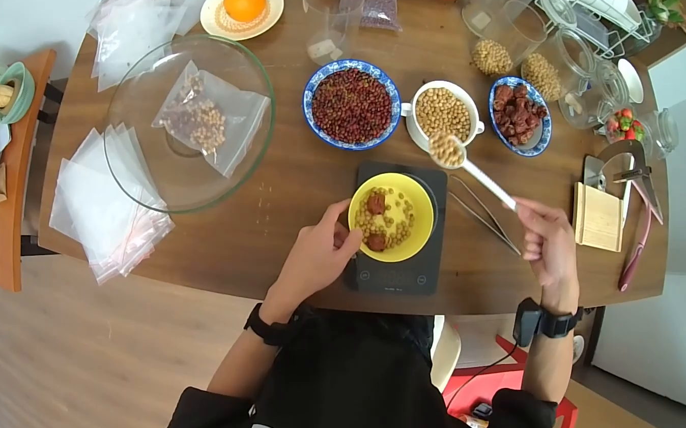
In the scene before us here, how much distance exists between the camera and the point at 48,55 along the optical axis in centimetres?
66.7

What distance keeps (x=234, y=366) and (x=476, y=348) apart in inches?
49.99

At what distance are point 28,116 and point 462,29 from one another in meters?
1.352

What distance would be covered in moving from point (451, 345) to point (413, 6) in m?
0.759

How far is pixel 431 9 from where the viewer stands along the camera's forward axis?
19.96 inches

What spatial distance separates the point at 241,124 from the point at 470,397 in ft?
3.133

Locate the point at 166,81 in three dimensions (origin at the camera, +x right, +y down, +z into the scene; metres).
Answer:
(-0.297, -0.227, 0.439)

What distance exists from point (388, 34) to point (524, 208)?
1.235ft

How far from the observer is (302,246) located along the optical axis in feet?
1.257

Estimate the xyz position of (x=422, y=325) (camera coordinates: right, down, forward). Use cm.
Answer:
(15.5, 21.2, 55.8)

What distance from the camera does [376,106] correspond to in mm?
452

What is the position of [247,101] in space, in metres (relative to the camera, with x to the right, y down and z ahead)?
(-0.142, -0.171, 0.440)

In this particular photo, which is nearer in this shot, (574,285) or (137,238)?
(574,285)

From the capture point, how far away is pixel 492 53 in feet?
1.595

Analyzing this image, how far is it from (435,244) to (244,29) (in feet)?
1.591

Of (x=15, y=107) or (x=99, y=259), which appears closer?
(x=99, y=259)

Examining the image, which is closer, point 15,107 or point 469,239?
point 469,239

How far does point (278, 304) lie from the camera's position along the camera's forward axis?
35.8cm

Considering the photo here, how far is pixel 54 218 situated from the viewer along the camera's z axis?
37.4cm

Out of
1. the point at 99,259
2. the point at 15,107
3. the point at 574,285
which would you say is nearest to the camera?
the point at 574,285

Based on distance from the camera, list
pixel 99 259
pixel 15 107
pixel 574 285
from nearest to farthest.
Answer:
pixel 574 285
pixel 99 259
pixel 15 107

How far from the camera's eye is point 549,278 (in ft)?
1.082

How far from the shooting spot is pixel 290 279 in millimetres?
368
